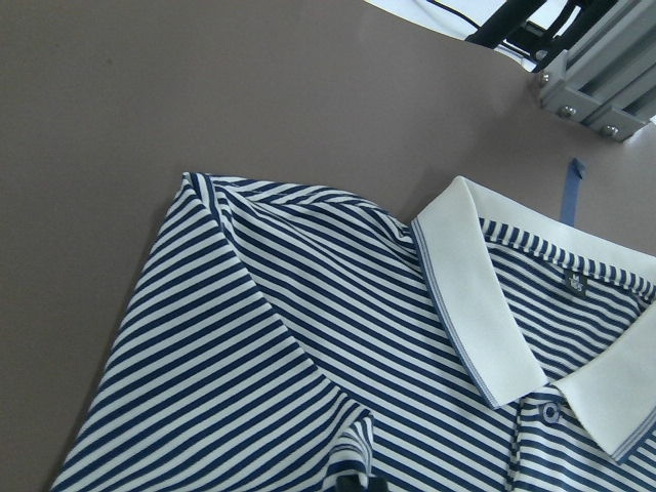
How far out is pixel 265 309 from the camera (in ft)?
0.720

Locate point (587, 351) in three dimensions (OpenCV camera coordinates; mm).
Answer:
(145, 57, 266)

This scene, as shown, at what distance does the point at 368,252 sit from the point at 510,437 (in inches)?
4.54

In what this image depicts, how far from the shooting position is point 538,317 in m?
0.267

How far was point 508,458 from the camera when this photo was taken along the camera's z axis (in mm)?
231

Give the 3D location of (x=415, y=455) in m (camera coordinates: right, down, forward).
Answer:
(0.040, 0.095, 0.220)

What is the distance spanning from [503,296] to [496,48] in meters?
0.291

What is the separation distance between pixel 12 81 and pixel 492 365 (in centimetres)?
27.7

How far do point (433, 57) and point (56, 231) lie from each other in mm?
242

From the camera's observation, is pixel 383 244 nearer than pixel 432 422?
No

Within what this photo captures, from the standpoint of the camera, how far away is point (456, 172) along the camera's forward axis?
285 mm

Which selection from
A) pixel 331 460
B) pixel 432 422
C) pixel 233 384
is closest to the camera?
pixel 331 460

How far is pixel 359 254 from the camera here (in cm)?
24.8

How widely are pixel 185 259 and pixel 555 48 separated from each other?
14.36 inches

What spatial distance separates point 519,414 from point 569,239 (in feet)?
0.349

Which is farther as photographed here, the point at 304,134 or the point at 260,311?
the point at 304,134

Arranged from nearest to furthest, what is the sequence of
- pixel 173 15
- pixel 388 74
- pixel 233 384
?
pixel 233 384 < pixel 173 15 < pixel 388 74

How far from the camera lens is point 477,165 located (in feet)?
0.951

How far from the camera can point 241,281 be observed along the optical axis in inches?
8.63

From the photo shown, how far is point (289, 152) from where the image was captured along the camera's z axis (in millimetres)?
260

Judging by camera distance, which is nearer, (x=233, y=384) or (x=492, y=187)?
(x=233, y=384)

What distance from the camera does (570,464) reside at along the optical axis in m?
0.238

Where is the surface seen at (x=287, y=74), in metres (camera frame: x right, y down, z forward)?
(-0.024, -0.101, 0.276)
